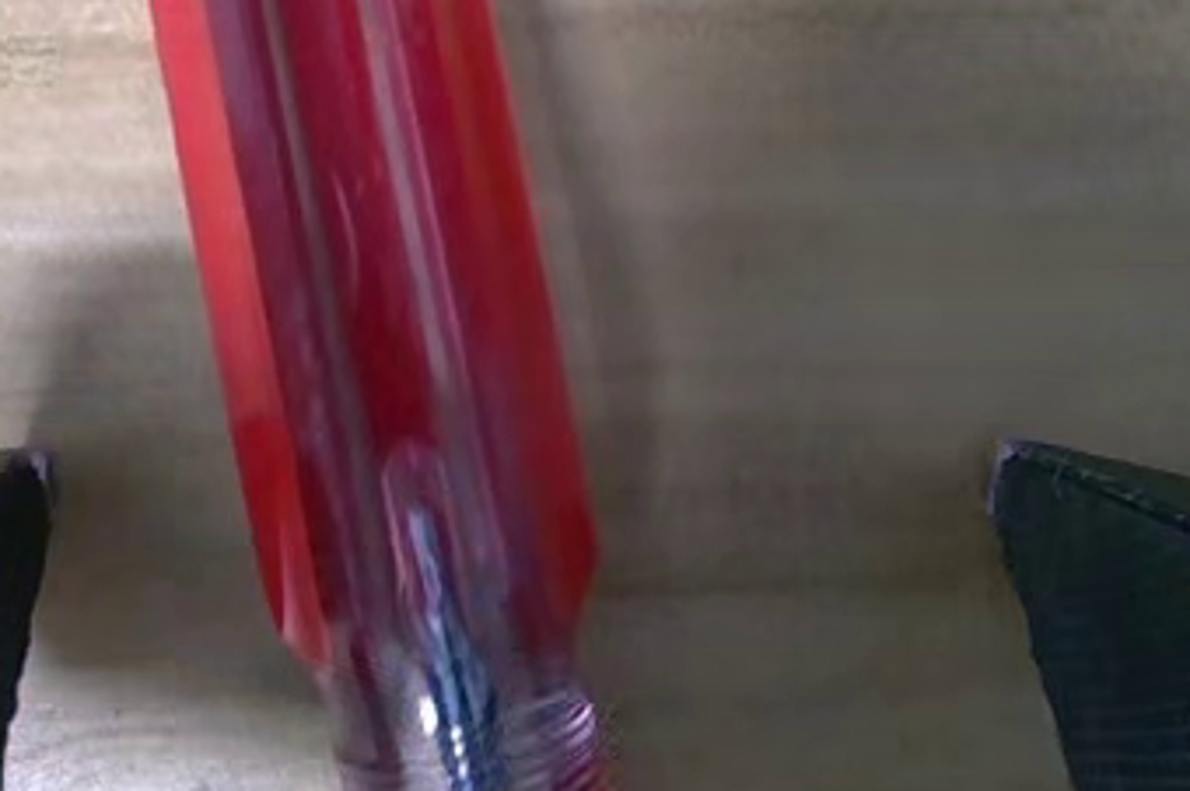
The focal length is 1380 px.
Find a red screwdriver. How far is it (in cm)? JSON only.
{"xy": [369, 281], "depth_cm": 9.0}
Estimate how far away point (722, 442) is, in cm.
10.6
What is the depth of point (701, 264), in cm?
10.7
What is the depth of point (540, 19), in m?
0.107
